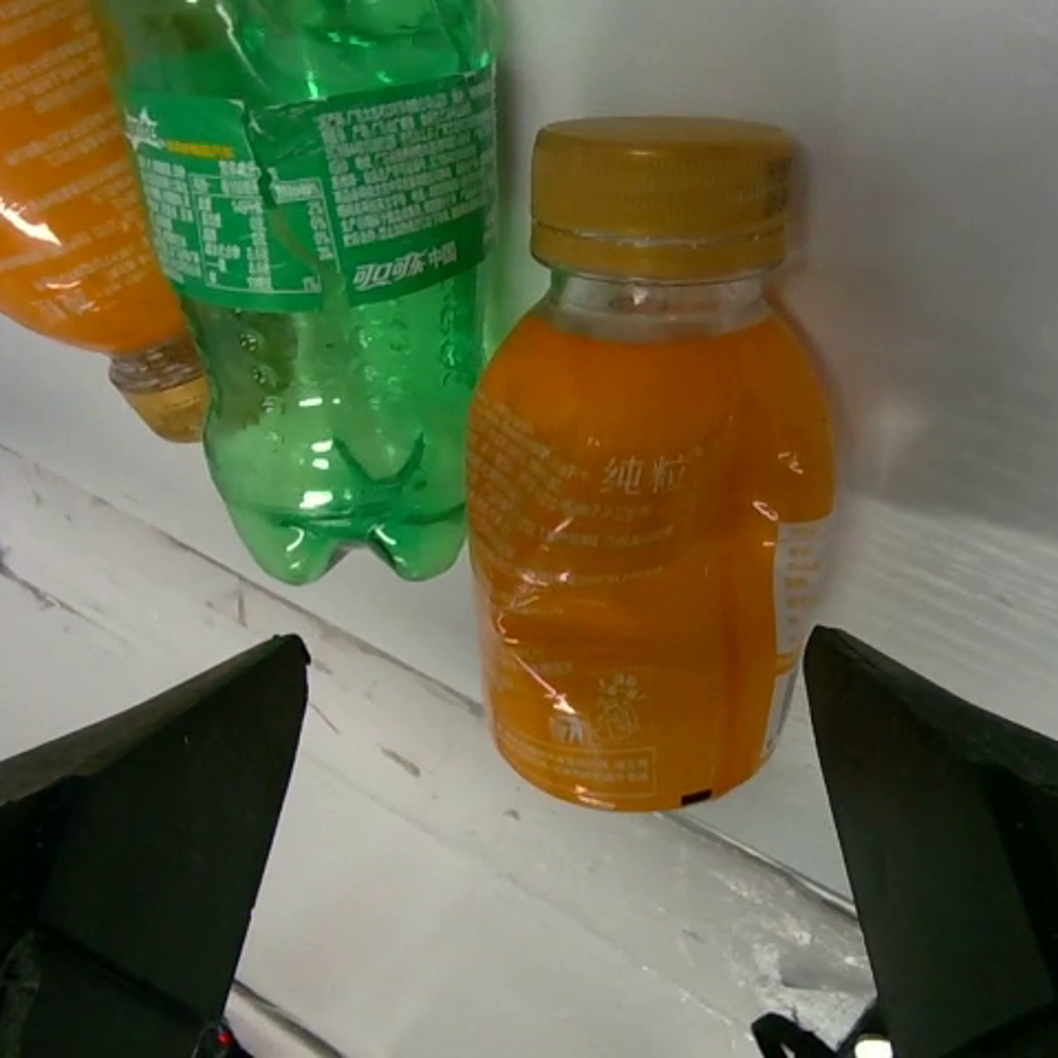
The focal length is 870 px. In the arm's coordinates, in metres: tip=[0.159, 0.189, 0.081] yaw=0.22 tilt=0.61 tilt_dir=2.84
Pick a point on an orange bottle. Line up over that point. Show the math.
Orange bottle: pixel (1, 144)
Where the gripper would land: (555, 648)
Offset right in the image ≈ -0.111 m
Offset up in the image ≈ 0.074 m
Image right, in the arm's axes = (cos(yaw), sin(yaw)) = (cos(0.22), sin(0.22)) = (0.976, 0.218)
Image up, in the arm's axes = (-sin(yaw), cos(yaw)) = (-0.218, 0.976)
Move = offset right · image right + offset up · image up = -0.111 · (0.976, 0.218) + 0.074 · (-0.218, 0.976) = (-0.124, 0.048) m
Goal = tip + move = (0.159, 0.189) + (-0.124, 0.048) = (0.035, 0.237) m
Distance to move = √((-0.124)² + 0.048²) = 0.133 m
Lined up already (within 0.02 m)? 0.133 ≥ 0.02, so no
